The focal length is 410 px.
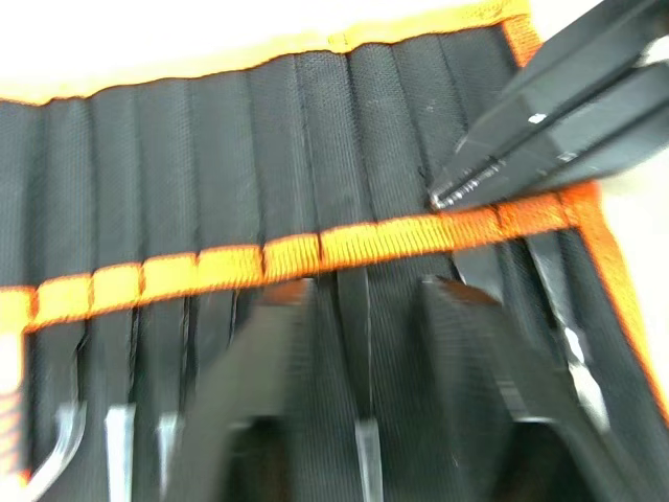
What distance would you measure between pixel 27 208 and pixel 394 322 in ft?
0.34

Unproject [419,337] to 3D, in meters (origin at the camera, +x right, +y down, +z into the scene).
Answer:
(0.020, 0.020, 0.097)

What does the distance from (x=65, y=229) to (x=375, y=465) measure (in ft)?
0.34

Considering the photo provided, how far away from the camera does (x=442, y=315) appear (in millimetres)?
85

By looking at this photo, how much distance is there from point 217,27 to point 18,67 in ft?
0.20

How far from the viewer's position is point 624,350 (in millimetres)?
101

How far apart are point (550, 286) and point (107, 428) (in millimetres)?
119

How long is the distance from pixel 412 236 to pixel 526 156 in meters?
0.03

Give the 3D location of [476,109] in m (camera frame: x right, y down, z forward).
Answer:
(0.042, -0.041, 0.120)

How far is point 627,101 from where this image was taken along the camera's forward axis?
91 millimetres

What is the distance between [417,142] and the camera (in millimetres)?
118

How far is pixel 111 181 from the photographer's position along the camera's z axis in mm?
116

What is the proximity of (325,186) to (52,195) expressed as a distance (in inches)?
3.05

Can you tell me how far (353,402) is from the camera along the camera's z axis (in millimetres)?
97

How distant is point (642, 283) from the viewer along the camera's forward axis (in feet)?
0.34

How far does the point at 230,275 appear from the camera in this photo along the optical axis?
0.11 metres

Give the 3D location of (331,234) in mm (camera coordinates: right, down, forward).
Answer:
(-1, -4, 110)

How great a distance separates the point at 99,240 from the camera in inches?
4.41
